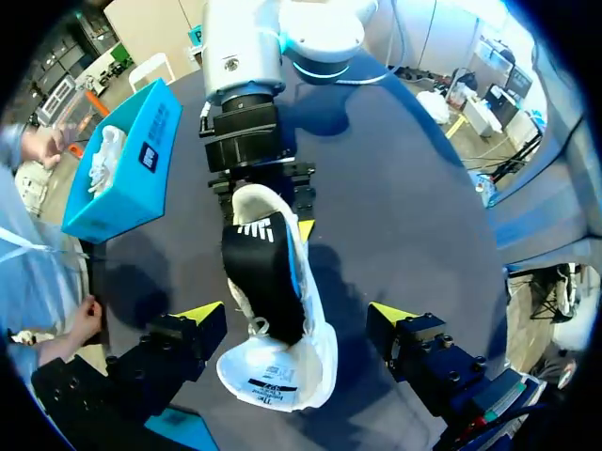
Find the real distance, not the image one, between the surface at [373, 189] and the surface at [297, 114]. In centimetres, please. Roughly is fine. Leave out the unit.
23
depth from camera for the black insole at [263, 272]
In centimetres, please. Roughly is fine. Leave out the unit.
15
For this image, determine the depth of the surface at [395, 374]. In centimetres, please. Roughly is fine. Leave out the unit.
6
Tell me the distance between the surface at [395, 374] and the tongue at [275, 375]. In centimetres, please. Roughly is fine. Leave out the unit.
10
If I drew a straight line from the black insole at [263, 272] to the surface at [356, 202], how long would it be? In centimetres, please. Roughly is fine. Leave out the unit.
21
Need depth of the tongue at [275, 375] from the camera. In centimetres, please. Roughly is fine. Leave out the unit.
13
